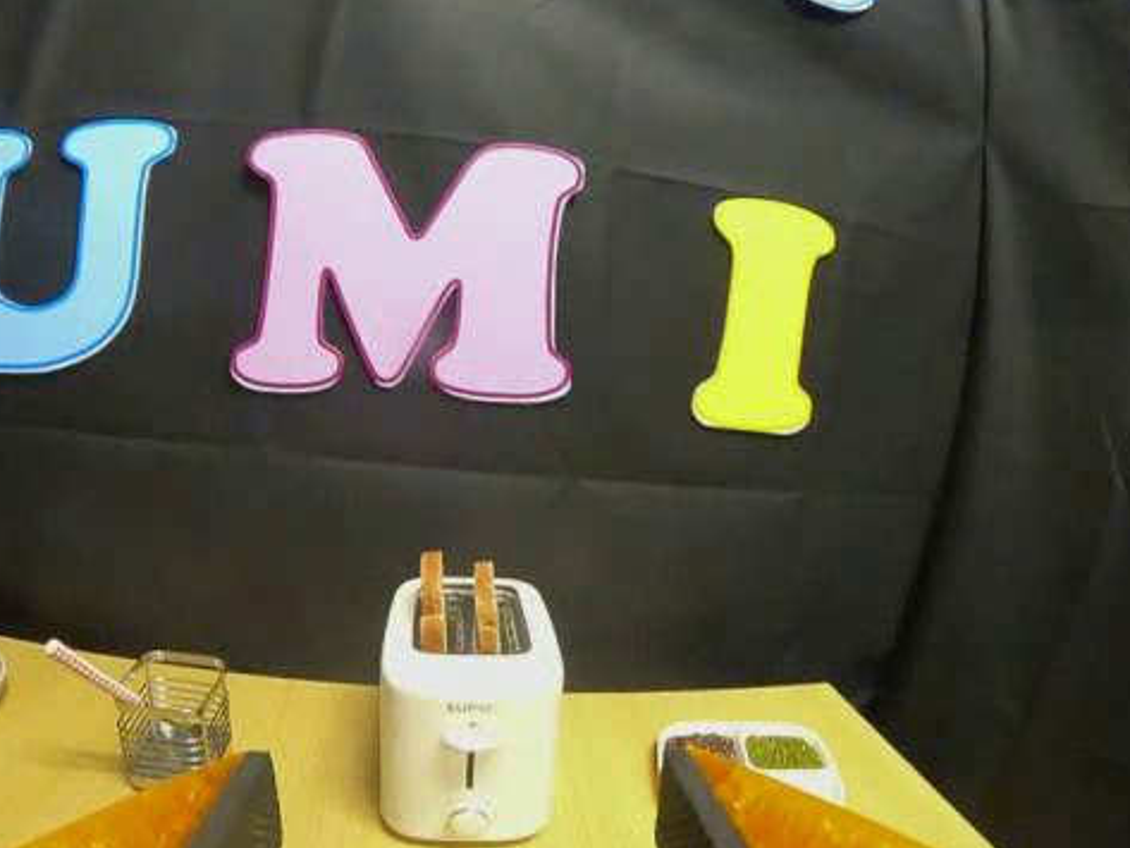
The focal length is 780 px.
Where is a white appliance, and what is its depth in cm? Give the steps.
Location: (474, 703)
Endpoints: (381, 706), (558, 713)
Apparent span = √((558 − 381)² + (713 − 706)²) = 177 px
Actual span ≈ 11.4 cm
Distance = focal length × actual span ÷ apparent span = 780 × 11.4 ÷ 177 = 50.2 cm
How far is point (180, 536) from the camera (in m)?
0.80
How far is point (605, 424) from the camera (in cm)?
82.7
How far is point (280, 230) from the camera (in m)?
0.77
